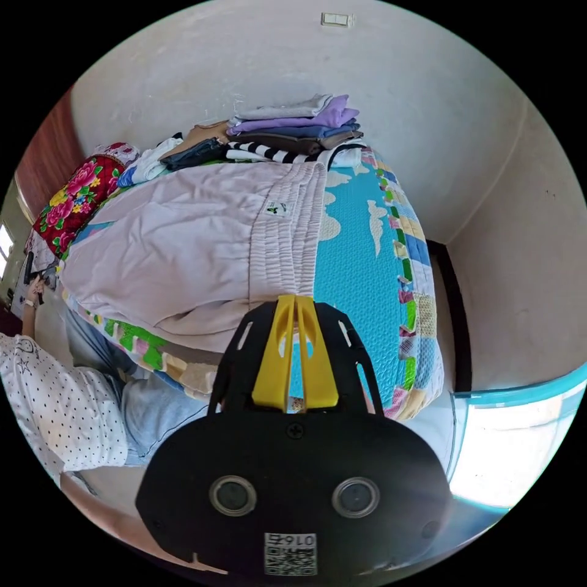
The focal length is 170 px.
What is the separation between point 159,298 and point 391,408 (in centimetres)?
32.5

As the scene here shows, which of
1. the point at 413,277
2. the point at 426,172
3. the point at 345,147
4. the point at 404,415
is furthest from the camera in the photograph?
the point at 426,172

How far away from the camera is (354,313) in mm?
192

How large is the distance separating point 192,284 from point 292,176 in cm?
28.0

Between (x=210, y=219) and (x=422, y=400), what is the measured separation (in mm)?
403

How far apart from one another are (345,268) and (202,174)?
1.530ft

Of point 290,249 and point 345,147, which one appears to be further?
point 345,147

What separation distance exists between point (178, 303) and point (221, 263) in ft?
0.23

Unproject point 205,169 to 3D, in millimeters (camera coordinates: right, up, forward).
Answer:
(-267, 378, 381)

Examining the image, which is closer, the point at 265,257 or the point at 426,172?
the point at 265,257

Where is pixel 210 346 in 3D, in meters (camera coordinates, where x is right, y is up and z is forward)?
(-0.091, -0.051, 0.165)

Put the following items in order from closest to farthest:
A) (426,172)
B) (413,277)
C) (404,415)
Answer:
1. (404,415)
2. (413,277)
3. (426,172)

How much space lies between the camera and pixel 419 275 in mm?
235

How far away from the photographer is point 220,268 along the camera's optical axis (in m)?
0.20

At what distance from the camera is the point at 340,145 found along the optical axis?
0.33 meters

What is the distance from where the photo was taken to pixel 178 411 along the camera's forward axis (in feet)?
0.72

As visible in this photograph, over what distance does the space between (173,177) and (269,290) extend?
0.59 m

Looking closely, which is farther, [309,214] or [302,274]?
[309,214]

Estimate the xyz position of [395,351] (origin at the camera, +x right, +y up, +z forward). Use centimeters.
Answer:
(11.4, -6.1, 17.2)

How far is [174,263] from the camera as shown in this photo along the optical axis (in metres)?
0.20

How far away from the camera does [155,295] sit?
7.07 inches

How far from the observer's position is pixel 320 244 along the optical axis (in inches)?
9.30

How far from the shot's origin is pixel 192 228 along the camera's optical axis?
0.735 ft
